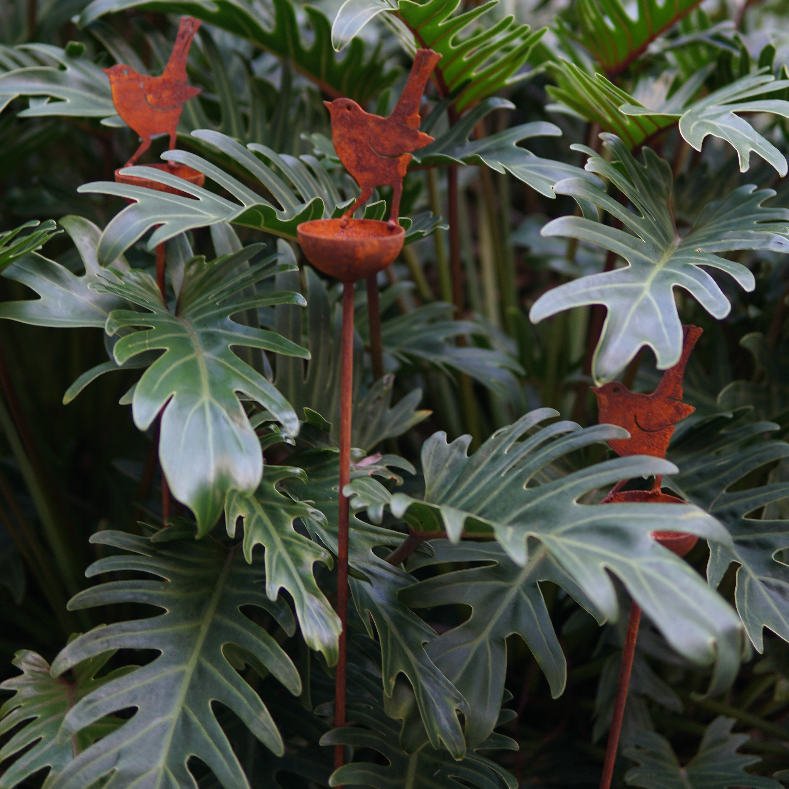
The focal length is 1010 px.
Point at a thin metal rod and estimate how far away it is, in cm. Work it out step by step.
Position in the image: (342, 511)
Endpoints: (335, 768), (346, 282)
Span in the image = √((346 - 335)² + (768 - 282)²) = 486 px
True span ≈ 40.5 cm
Distance = focal length × true span / span in the image = 1010 × 40.5 / 486 = 84.2 cm
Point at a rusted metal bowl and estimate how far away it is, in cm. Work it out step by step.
Position in the image: (350, 246)
Endpoints: (299, 243), (402, 248)
Span in the image = √((402 - 299)² + (248 - 243)²) = 103 px
True span ≈ 7.9 cm
Distance = focal length × true span / span in the image = 1010 × 7.9 / 103 = 77.5 cm
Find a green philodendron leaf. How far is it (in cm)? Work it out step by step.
Position in the image: (576, 529)
Endpoints: (428, 440), (740, 626)
Span in the image = √((740 - 428)² + (626 - 440)²) = 363 px
True span ≈ 27.3 cm
Distance = focal length × true span / span in the image = 1010 × 27.3 / 363 = 76.0 cm
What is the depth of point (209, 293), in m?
0.944
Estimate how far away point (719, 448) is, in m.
1.085
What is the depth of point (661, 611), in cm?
67.2
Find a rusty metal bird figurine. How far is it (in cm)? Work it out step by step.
Position in the image: (382, 136)
Endpoints: (346, 220), (421, 50)
Span in the image = √((421 - 346)² + (220 - 50)²) = 186 px
True span ≈ 15.1 cm
Distance = focal length × true span / span in the image = 1010 × 15.1 / 186 = 82.0 cm
